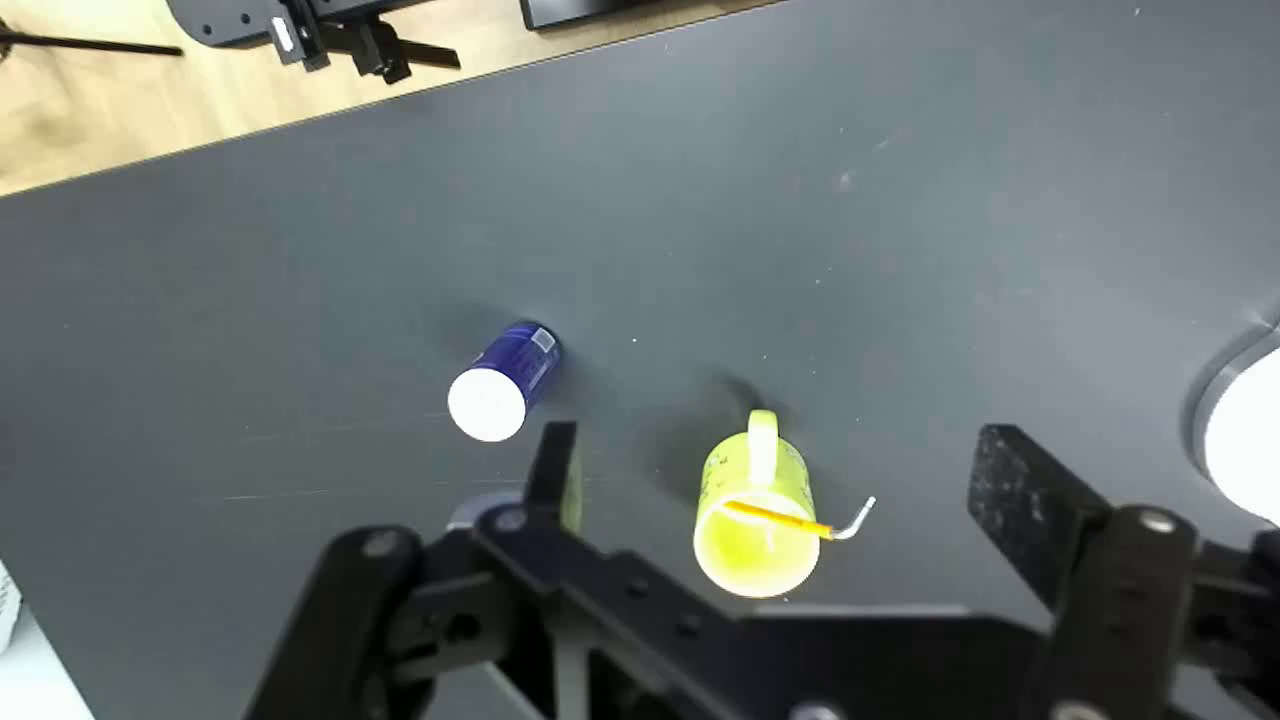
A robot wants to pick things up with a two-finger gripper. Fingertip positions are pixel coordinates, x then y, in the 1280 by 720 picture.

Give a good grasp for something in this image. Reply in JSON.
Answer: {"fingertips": [[460, 355], [541, 419]]}

